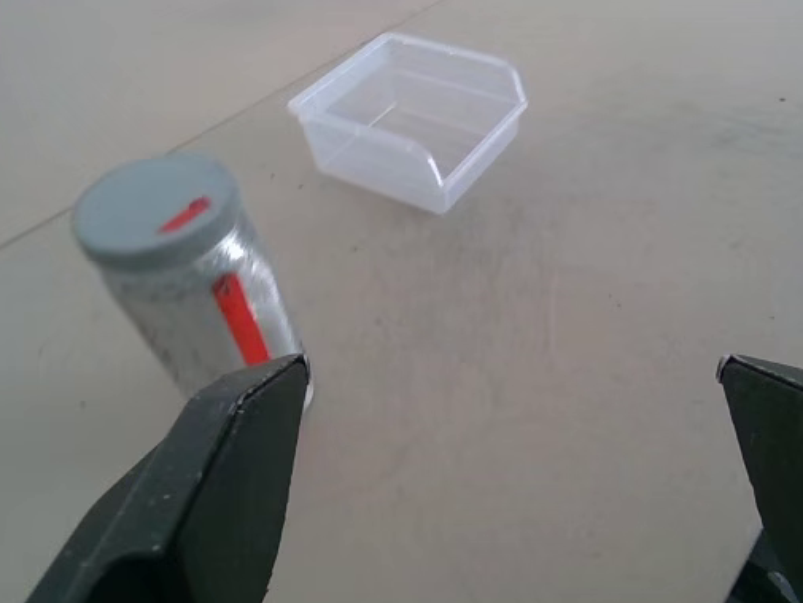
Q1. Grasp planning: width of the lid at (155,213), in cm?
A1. 4.8 centimetres

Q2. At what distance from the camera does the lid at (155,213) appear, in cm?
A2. 18.6 centimetres

